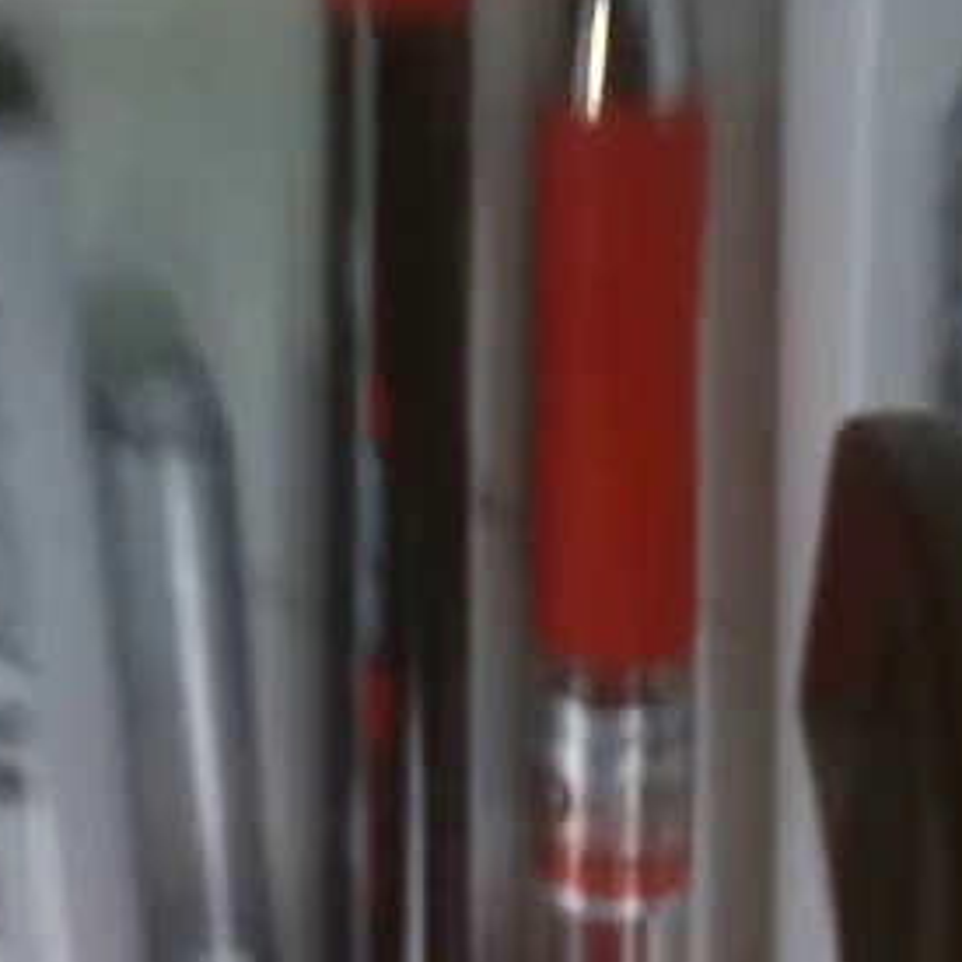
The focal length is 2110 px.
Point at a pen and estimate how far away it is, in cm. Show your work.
Pixel: (393, 624)
Edge pixels: (328, 274), (468, 274)
Size in pixels = 468 - 328 = 140 px
Physical size ≈ 1.1 cm
Depth = focal length × physical size / size in pixels = 2110 × 1.1 / 140 = 16.6 cm
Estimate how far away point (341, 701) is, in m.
0.179
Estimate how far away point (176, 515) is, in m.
0.173
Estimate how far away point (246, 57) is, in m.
0.172
